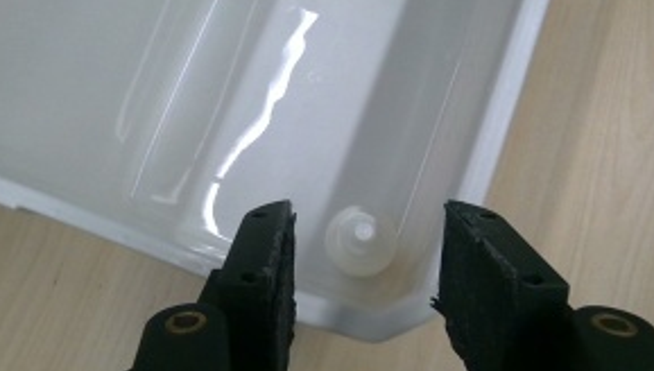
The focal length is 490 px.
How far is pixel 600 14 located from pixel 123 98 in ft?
0.88

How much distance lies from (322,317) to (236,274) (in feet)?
0.14

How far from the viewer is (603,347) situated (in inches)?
2.47

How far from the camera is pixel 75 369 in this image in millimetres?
258

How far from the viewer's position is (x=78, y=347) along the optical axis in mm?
260

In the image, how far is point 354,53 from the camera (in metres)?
0.29

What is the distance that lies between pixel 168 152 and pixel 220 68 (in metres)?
0.06

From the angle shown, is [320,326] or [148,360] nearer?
[148,360]

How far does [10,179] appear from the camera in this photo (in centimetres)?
14.9

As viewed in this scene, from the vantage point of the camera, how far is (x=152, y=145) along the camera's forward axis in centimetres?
28.2

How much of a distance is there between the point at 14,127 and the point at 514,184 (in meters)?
0.23

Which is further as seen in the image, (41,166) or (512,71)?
(41,166)

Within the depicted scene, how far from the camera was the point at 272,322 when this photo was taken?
0.08 metres

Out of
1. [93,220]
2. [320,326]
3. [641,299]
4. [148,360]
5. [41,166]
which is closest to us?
[148,360]

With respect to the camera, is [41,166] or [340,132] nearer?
[41,166]

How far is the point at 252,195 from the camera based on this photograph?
271 mm

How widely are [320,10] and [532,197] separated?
0.528 feet

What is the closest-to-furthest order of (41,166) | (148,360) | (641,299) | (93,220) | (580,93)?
(148,360) → (93,220) → (41,166) → (641,299) → (580,93)

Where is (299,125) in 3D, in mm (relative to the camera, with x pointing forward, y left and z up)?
(278, 15, 33)

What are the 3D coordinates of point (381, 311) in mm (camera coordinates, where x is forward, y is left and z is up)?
(112, -12, -29)

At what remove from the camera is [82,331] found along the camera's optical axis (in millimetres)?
262

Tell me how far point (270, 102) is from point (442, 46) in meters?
0.10

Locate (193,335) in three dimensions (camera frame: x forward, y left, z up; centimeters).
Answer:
(6.6, 1.8, -2.0)
